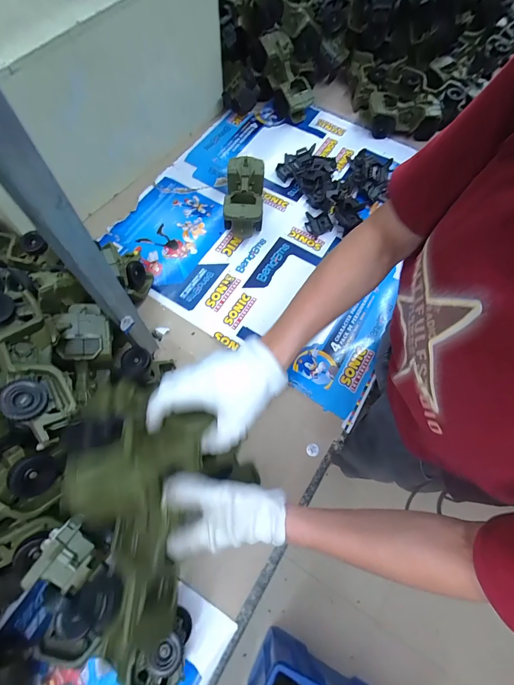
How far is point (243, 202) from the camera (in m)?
0.65
